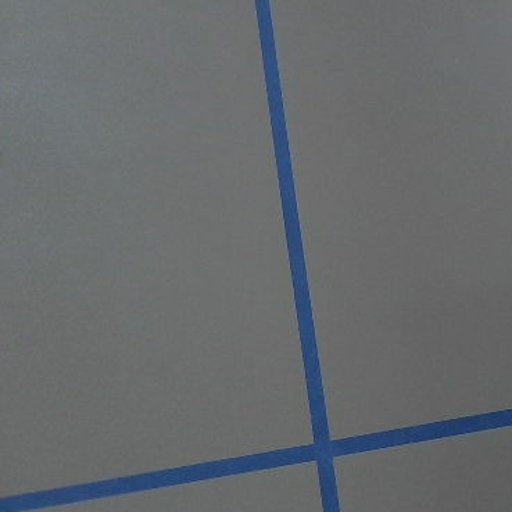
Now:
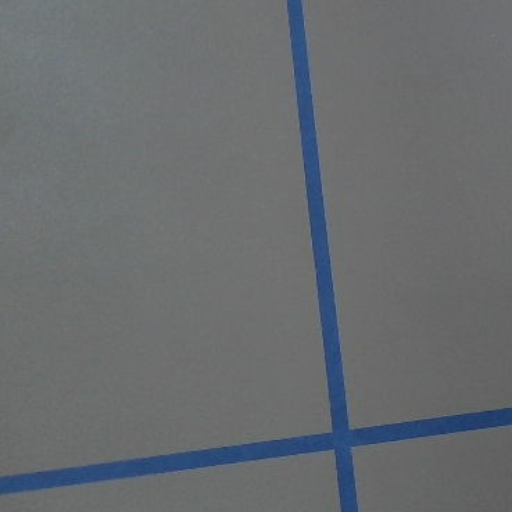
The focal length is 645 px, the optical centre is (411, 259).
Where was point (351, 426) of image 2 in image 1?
[332, 437]
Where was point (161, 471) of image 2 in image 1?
[151, 487]
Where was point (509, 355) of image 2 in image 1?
[482, 363]
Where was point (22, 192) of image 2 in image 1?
[12, 225]
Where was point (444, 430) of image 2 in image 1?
[421, 438]
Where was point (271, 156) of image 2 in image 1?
[248, 182]
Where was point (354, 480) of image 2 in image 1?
[336, 489]
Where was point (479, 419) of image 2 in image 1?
[454, 426]
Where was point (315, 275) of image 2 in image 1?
[294, 293]
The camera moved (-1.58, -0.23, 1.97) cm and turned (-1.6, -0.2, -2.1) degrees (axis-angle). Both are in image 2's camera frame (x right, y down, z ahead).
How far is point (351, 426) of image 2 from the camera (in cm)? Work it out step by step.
In image 1: (332, 437)
Lens distortion: small
Corrected for the turn = (332, 437) rotated by (1.6, 0.2, 2.1) degrees = (329, 415)
Disparity in x = 329 - 351 = -22 px
Pixels from centre = 329 - 411 = -82 px
Depth = (focal length × move right - pixels from centre × move ahead) / disparity = (645 × (-1.58) - (-82) × 1.97) / (-22) = (-1019.1 - (-161.54)) / (-22) = -857.56 / (-22) = 39.0 cm
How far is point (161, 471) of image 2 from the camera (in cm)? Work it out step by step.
In image 1: (151, 487)
Lens distortion: small
Corrected for the turn = (151, 487) rotated by (1.6, 0.2, 2.1) degrees = (148, 457)
Disparity in y = 457 - 471 = -14 px
Pixels from centre = 457 - 259 = 198 px
Depth = (focal length × move down - pixels from centre × move ahead) / disparity = (645 × (-0.23) - 198 × 1.97) / (-14) = (-148.35 - 390.06) / (-14) = -538.41 / (-14) = 38.5 cm
